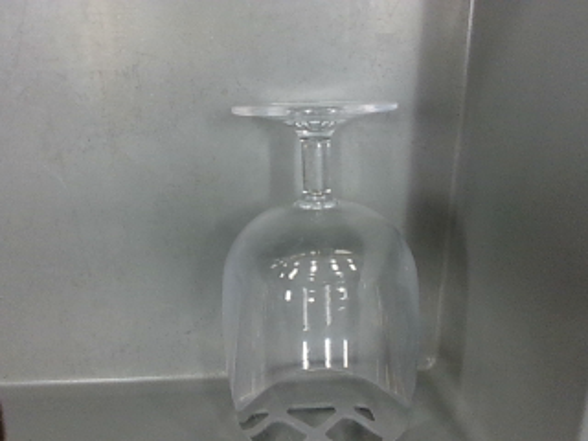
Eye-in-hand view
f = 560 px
Q: What's the range from the camera to the spot at (322, 76)? Roughly is fine.
A: 26 cm
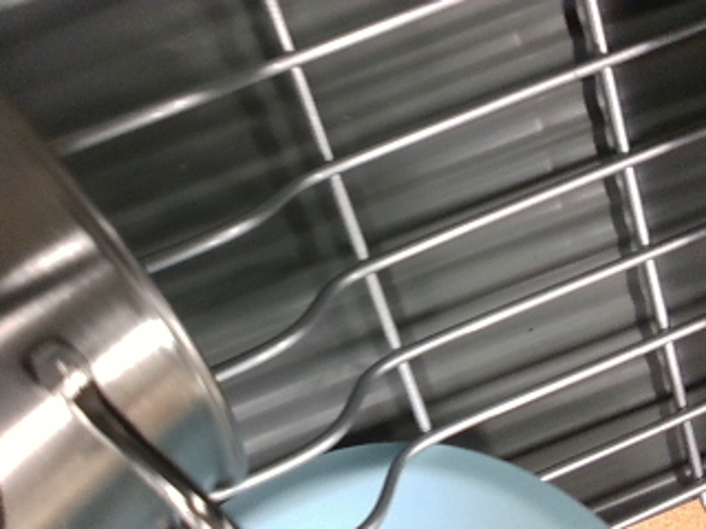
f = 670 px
Q: What's the range from the camera to the spot at (493, 252)? Roughly is fine.
A: 22 cm
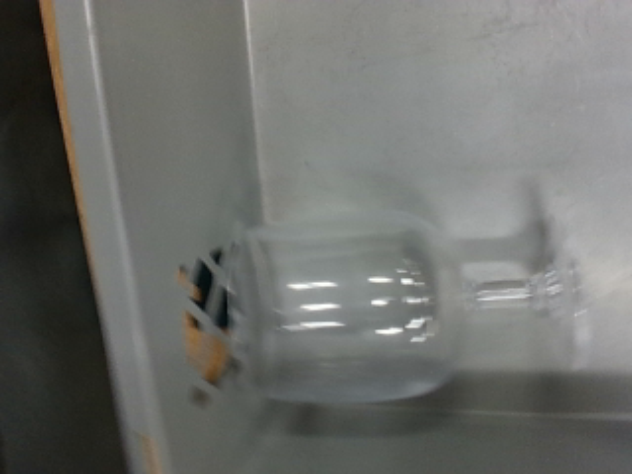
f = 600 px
Q: What's the range from the camera to the spot at (500, 119)? Roughly is fine.
A: 28 cm
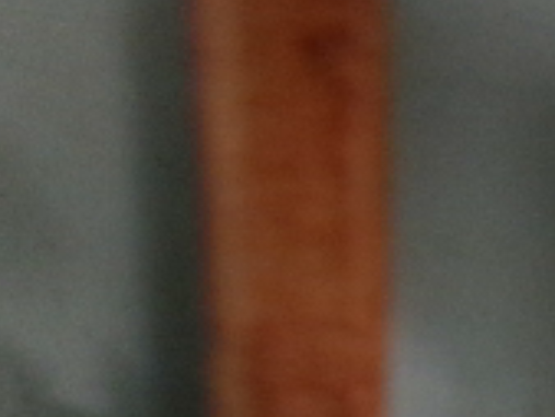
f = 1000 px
Q: What's the range from the camera to the spot at (490, 408)? Roughly is fine.
A: 6 cm
